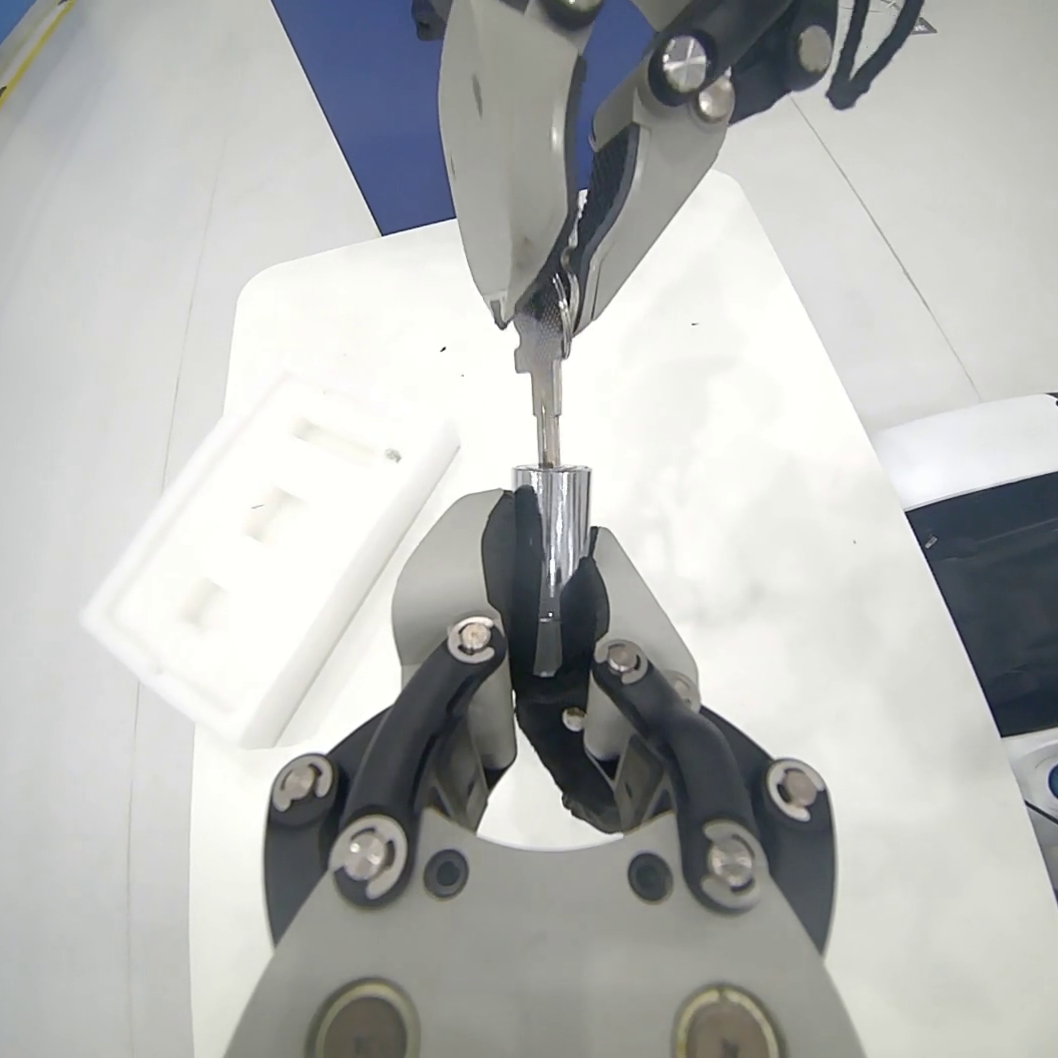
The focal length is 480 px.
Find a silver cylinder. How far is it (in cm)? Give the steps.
Position in the image: (563, 490)
Edge pixels: (552, 468), (552, 674)
Size in the image = 674 - 468 = 206 px
Actual size ~ 4.6 cm
Depth = focal length * actual size / size in the image = 480 * 4.6 / 206 = 10.7 cm
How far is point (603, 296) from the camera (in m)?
0.098
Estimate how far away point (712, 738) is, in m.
0.075
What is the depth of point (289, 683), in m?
0.357
